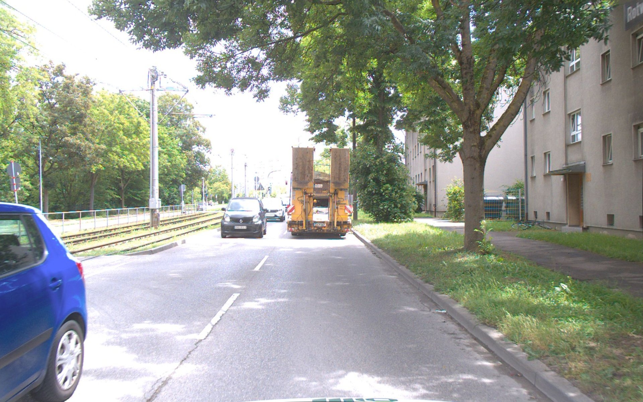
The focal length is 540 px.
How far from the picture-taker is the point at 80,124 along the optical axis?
140ft

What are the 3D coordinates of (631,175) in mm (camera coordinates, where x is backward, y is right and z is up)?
(-17378, 9797, 680)

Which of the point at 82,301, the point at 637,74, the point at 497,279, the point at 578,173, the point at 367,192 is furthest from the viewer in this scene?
the point at 367,192

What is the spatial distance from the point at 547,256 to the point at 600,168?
8.01 metres

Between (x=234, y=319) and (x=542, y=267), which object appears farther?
(x=542, y=267)

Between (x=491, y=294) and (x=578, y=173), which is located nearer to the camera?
(x=491, y=294)

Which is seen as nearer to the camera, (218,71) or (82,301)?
(82,301)

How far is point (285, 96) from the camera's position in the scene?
699 inches

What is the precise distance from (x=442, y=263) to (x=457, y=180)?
21811mm

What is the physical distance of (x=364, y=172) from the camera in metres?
29.9

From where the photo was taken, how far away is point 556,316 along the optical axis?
6.01 metres

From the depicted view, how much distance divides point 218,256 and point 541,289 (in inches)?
356

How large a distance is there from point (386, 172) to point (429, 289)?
20822 millimetres

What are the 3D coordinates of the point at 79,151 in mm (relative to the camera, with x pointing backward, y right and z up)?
(-41791, -19078, 3414)

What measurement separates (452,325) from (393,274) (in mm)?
4622

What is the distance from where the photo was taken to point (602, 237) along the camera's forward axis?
651 inches

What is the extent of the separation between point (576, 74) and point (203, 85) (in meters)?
16.0

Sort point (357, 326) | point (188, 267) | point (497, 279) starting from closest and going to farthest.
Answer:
point (357, 326) < point (497, 279) < point (188, 267)

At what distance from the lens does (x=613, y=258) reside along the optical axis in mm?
12182

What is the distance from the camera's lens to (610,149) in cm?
1930

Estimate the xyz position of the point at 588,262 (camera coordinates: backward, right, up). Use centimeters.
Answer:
(-1191, 578, -135)

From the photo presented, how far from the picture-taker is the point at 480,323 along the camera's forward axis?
638 cm

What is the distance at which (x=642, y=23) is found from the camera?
13.2 feet
